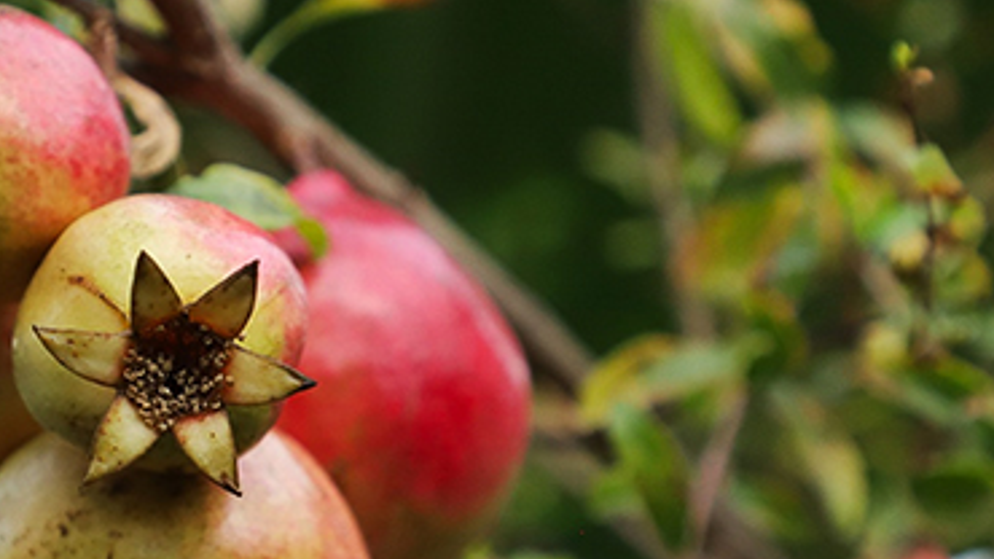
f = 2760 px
<question>How far off is the brown branch at (227, 65) from the pomegranate calyx crown at (175, 372)? (in cm) No need to be exact. Digits only.</question>
<answer>10</answer>
<question>Let me know the depth of the red-blushed pomegranate at (404, 404). (in cm) No need to be exact. Digits only.</question>
<answer>41</answer>
<question>Which is more close to camera, the brown branch at (227, 65) or the pomegranate calyx crown at (175, 372)?</question>
<answer>pomegranate calyx crown</answer>
<question>How far back from the lens is the cluster of pomegranates at (124, 417)? (in cm) No need to be exact. Digits only.</question>
<answer>34</answer>
<question>Q: distance between the cluster of pomegranates at (124, 417) and the red-blushed pomegranate at (404, 404)? (in cm) No need to be exact. Digits only.</question>
<answer>8</answer>
